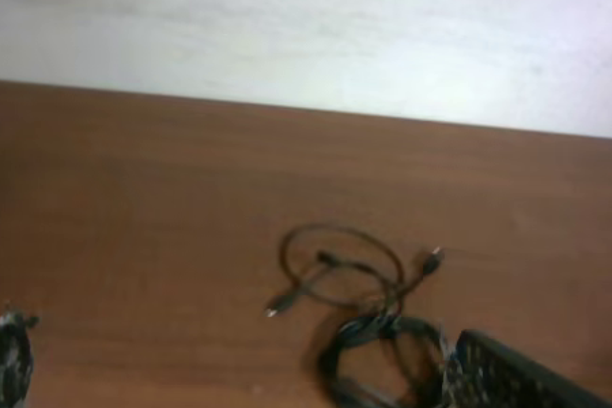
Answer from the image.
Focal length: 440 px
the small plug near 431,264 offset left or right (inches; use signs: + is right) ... +7.5
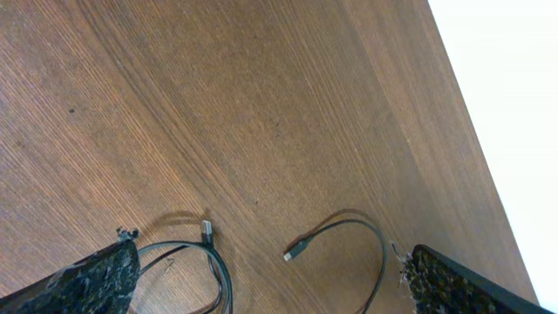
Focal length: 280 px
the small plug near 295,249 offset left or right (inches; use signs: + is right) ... +0.7
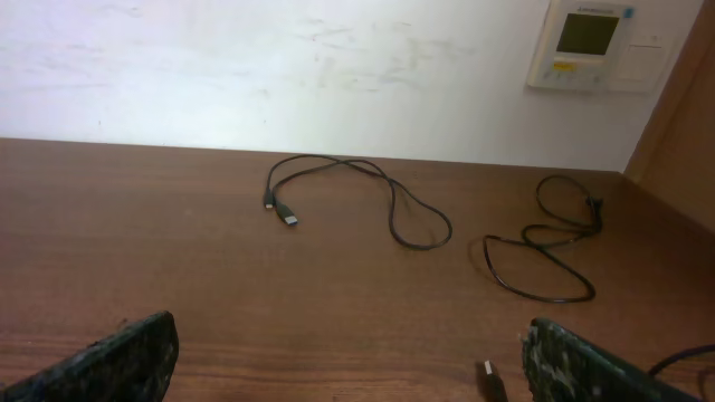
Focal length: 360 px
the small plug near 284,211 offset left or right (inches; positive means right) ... -3.5
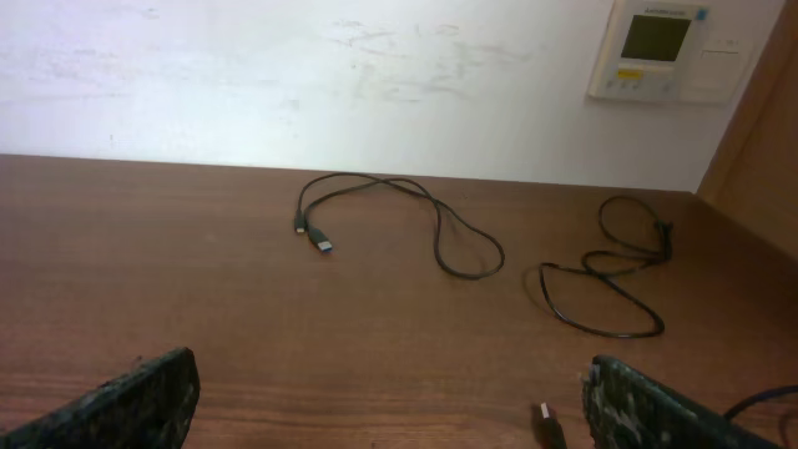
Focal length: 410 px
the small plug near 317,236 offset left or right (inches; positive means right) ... -3.5
